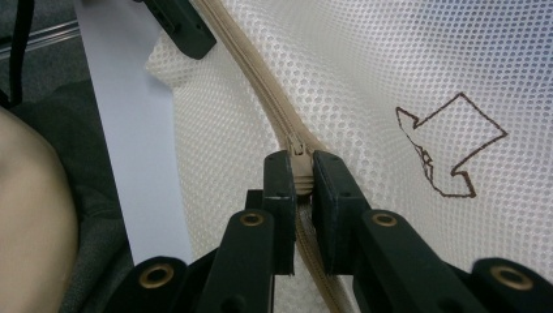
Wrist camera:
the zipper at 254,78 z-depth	13 centimeters
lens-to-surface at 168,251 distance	16 centimeters
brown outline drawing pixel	450,148
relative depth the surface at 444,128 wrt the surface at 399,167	4 centimeters
